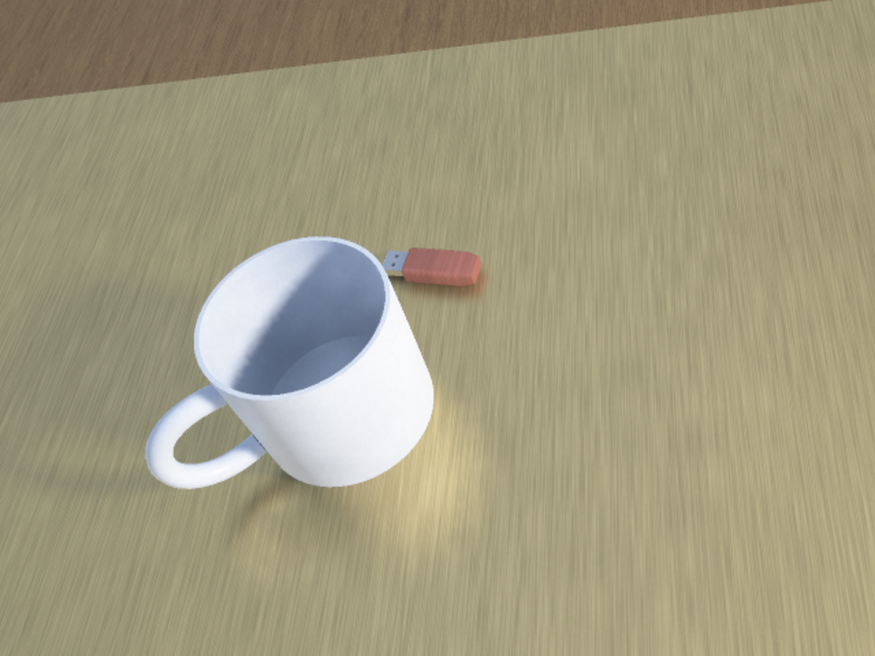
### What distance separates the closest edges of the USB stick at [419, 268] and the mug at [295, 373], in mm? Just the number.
33

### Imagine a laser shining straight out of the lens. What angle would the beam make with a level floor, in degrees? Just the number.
50

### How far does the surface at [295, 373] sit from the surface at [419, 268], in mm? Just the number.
75

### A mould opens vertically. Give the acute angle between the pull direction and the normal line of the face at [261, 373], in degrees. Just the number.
89

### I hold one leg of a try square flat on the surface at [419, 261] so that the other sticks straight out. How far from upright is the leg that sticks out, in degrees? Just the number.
0

